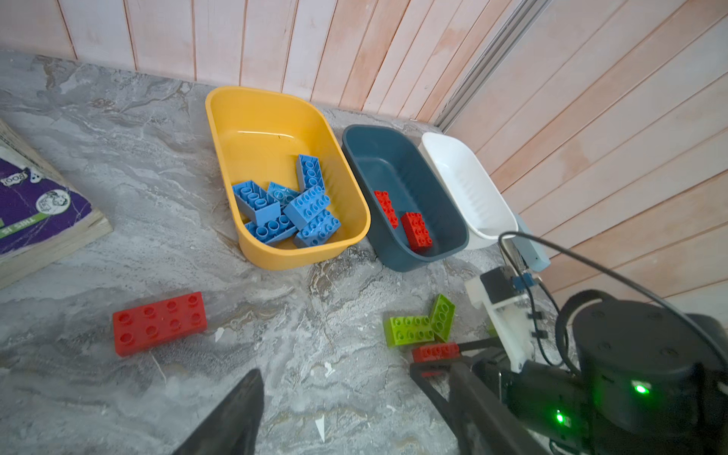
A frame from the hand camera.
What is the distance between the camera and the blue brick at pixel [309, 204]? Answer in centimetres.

32.8 centimetres

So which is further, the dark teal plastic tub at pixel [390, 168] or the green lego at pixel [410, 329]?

the dark teal plastic tub

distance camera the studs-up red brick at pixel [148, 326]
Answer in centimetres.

21.4 centimetres

